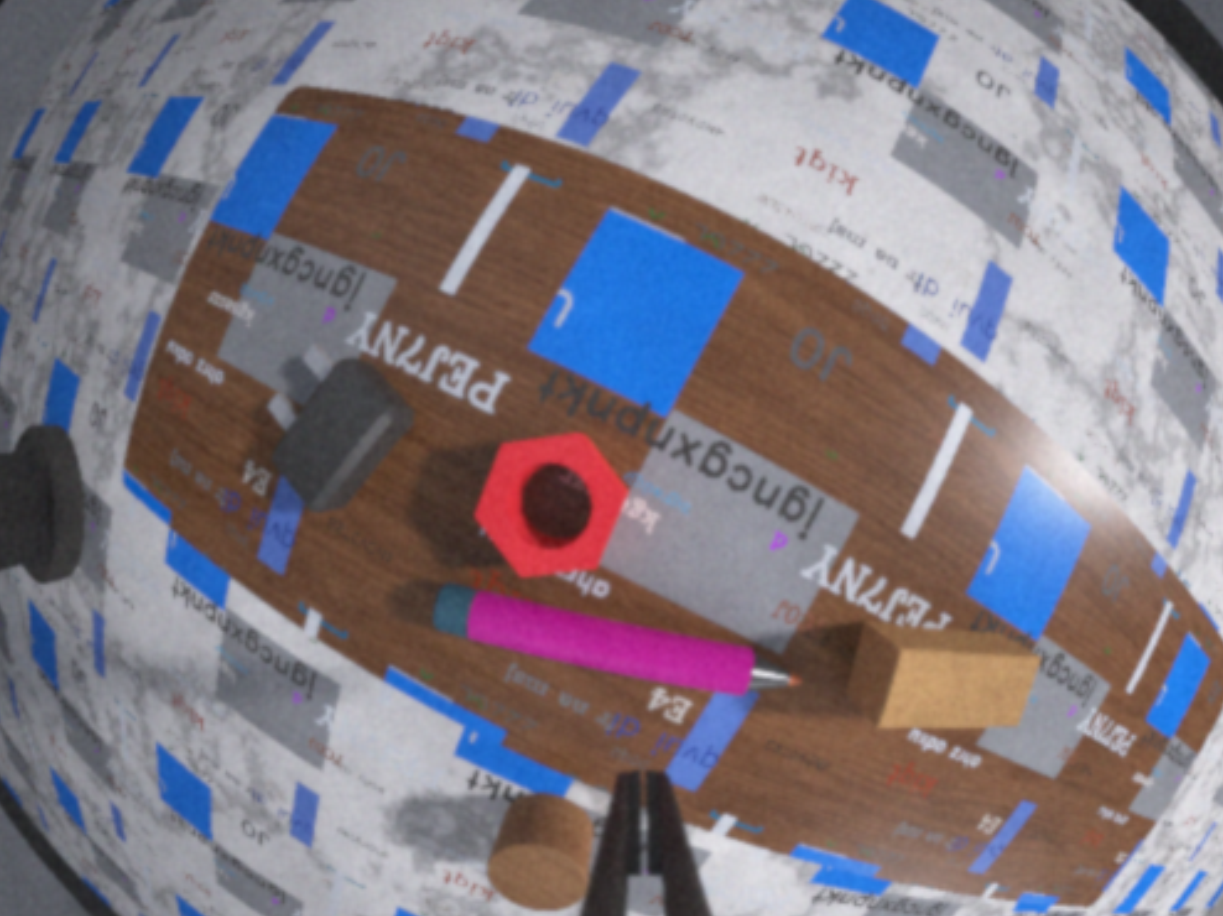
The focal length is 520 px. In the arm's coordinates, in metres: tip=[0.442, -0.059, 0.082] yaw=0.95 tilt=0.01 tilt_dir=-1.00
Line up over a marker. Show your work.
Marker: pixel (605, 642)
Spot straight below the gripper: (642, 678)
Error right in the picture ≈ -0.011 m
Error up in the picture ≈ 0.013 m
Picture right, in the arm's axes = (cos(yaw), sin(yaw)) = (cos(0.95), sin(0.95)) = (0.582, 0.813)
Picture up, in the arm's axes = (-sin(yaw), cos(yaw)) = (-0.813, 0.582)
Move = error right × picture right + error up × picture up = -0.011 × (0.582, 0.813) + 0.013 × (-0.813, 0.582) = (-0.017, -0.001) m
Target = tip + move = (0.442, -0.059) + (-0.017, -0.001) = (0.425, -0.060) m
Length of the move = √((-0.017)² + (-0.001)²) = 0.017 m
Lined up already (within 0.02 m)? 0.017 < 0.02, so yes
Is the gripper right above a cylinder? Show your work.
Cylinder: pixel (543, 852)
Spot straight below the gripper: (642, 678)
Error right in the picture ≈ -0.034 m
Error up in the picture ≈ -0.059 m
Picture right, in the arm's axes = (cos(yaw), sin(yaw)) = (cos(0.95), sin(0.95)) = (0.582, 0.813)
Picture up, in the arm's axes = (-sin(yaw), cos(yaw)) = (-0.813, 0.582)
Move = error right × picture right + error up × picture up = -0.034 × (0.582, 0.813) + (-0.059) × (-0.813, 0.582) = (0.028, -0.062) m
Target = tip + move = (0.442, -0.059) + (0.028, -0.062) = (0.470, -0.121) m
Length of the move = √(0.028² + (-0.062)²) = 0.068 m
Lined up (within 0.02 m)? 0.068 ≥ 0.02, so no
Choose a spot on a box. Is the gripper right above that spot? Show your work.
Box: pixel (939, 677)
Spot straight below the gripper: (642, 678)
Error right in the picture ≈ 0.095 m
Error up in the picture ≈ 0.001 m
Picture right, in the arm's axes = (cos(yaw), sin(yaw)) = (cos(0.95), sin(0.95)) = (0.582, 0.813)
Picture up, in the arm's axes = (-sin(yaw), cos(yaw)) = (-0.813, 0.582)
Move = error right × picture right + error up × picture up = 0.095 × (0.582, 0.813) + 0.001 × (-0.813, 0.582) = (0.054, 0.078) m
Target = tip + move = (0.442, -0.059) + (0.054, 0.078) = (0.496, 0.019) m
Length of the move = √(0.054² + 0.078²) = 0.095 m
Lined up (within 0.02 m)? 0.095 ≥ 0.02, so no
